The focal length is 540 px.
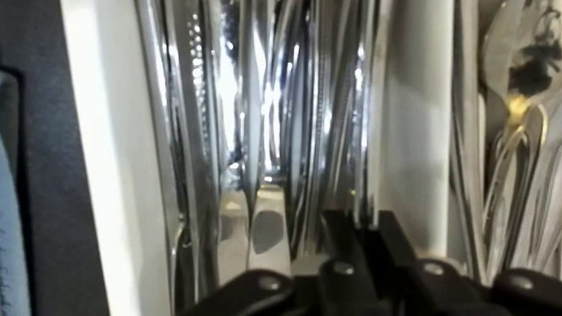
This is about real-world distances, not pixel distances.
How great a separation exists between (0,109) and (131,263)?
0.071 meters

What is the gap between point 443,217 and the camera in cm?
15.8

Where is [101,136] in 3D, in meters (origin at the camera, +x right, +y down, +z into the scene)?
(-0.049, -0.006, 0.145)

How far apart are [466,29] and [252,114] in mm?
73

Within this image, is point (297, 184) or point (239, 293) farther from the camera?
point (297, 184)

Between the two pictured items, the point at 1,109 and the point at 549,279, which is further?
the point at 1,109

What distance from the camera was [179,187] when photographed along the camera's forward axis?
180 mm

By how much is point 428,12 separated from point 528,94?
0.057 metres

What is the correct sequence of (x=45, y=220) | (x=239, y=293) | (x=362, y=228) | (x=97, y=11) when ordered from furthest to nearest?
(x=45, y=220), (x=362, y=228), (x=97, y=11), (x=239, y=293)

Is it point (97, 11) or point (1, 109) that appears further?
point (1, 109)

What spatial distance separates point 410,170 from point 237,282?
0.237 ft

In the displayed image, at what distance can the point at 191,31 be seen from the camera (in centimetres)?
16.9

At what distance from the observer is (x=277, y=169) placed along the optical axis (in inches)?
7.22

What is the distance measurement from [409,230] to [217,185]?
0.211ft

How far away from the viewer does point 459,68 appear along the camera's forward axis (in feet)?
0.578

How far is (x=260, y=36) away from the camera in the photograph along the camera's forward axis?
17.4 cm

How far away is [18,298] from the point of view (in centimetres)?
19.2

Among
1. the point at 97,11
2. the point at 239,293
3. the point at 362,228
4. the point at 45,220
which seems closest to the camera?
the point at 239,293

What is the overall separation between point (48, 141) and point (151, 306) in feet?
0.229

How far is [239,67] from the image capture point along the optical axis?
0.175 meters

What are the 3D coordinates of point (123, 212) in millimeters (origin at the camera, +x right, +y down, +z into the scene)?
(-45, 15, 151)

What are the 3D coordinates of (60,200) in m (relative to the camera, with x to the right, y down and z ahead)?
(-0.080, 0.015, 0.191)

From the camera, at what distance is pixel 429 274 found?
125mm
